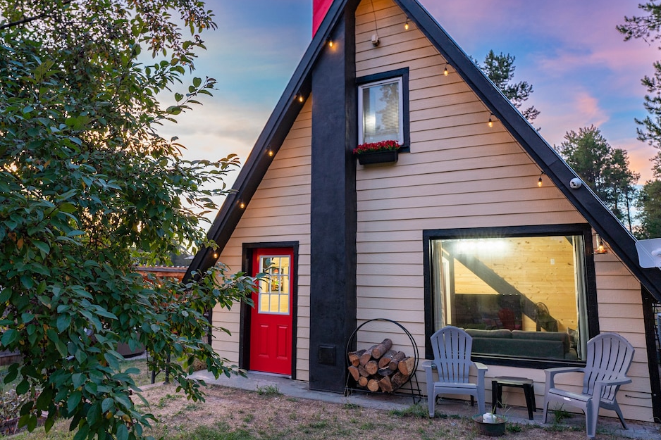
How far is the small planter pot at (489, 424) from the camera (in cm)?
448.0
